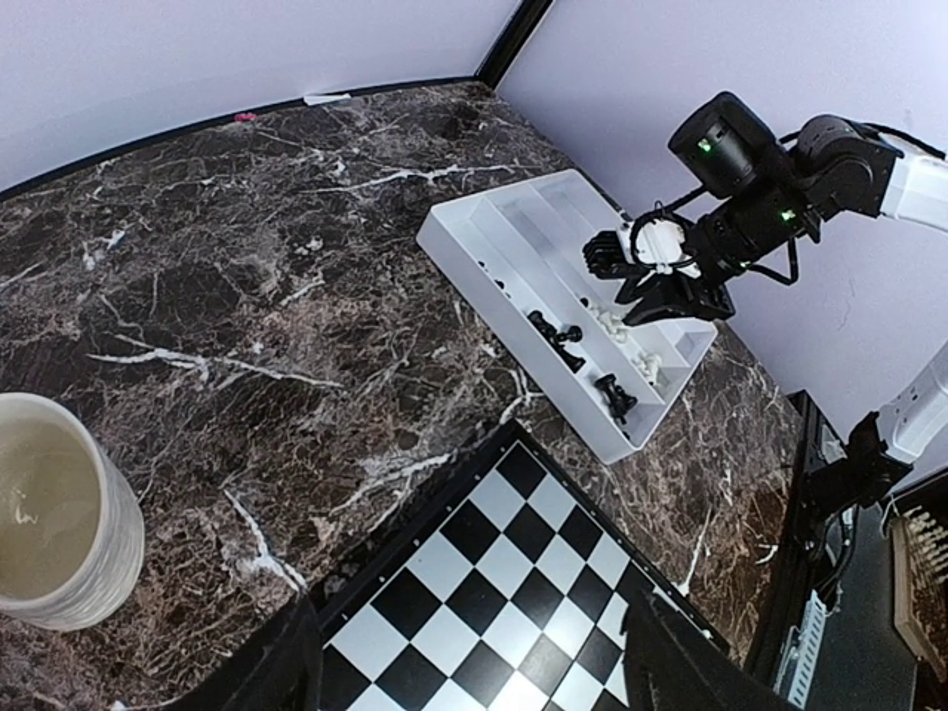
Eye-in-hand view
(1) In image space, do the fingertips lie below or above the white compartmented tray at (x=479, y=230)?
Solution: Below.
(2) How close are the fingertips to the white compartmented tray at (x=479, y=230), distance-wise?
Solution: 433mm.
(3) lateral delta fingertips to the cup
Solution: 209mm to the left.
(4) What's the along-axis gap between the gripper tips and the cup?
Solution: 89mm.
